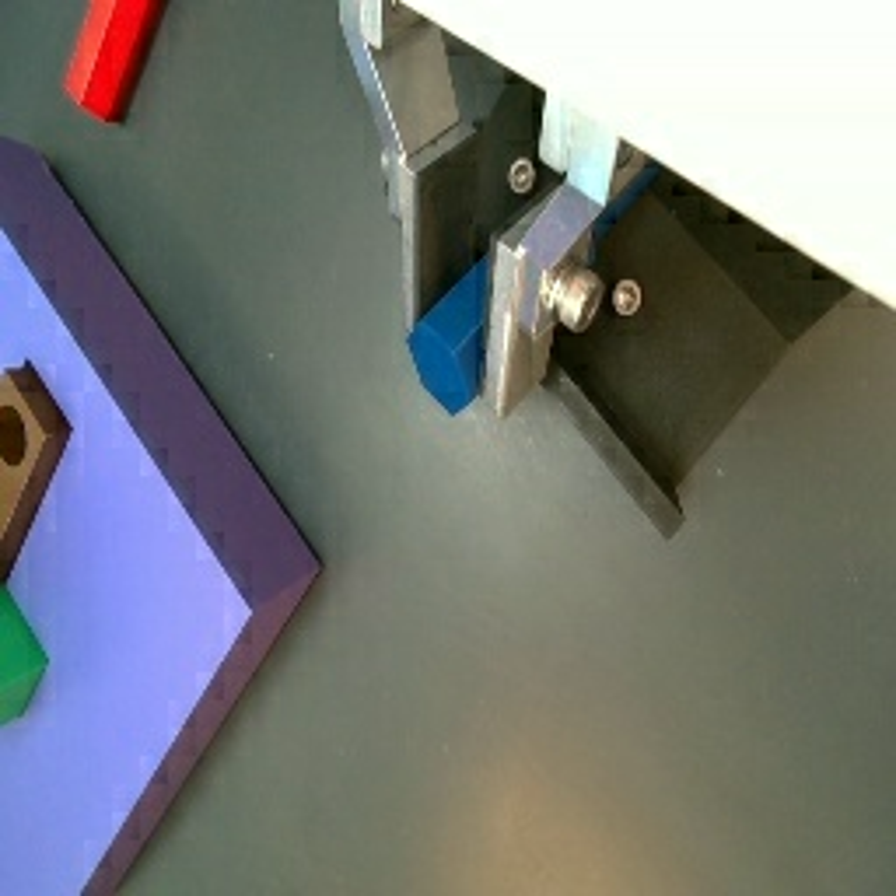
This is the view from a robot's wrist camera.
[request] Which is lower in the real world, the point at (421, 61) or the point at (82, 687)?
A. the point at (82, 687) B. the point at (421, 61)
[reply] A
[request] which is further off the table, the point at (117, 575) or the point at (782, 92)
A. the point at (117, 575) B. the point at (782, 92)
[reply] B
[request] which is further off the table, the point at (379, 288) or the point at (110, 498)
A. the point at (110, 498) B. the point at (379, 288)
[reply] A
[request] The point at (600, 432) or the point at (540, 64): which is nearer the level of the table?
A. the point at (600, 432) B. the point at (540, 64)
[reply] A
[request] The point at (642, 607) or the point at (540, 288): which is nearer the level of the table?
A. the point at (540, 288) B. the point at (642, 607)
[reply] B
